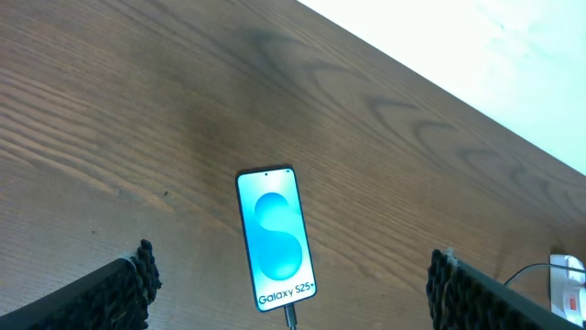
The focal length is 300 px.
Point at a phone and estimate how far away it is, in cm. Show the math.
Location: (269, 201)
Endpoints: (264, 168), (287, 303)
Size in the image = √((287 − 264)² + (303 − 168)²) = 137 px
Real size ≈ 15.8 cm
Depth = focal length × real size ÷ size in the image = 300 × 15.8 ÷ 137 = 34.6 cm
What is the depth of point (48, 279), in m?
0.267
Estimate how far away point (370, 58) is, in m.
0.479
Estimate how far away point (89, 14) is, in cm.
32.9
